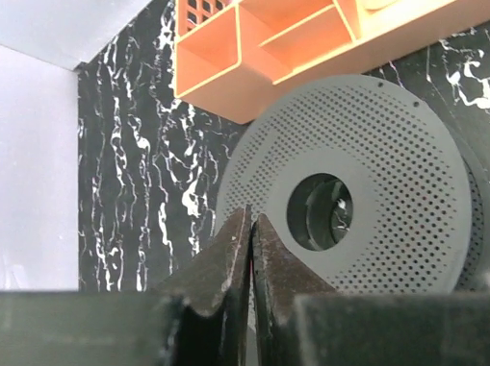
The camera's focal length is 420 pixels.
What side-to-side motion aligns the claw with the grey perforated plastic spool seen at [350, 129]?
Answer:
0.067 metres right
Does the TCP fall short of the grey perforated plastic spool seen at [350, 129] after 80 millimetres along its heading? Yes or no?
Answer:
Yes
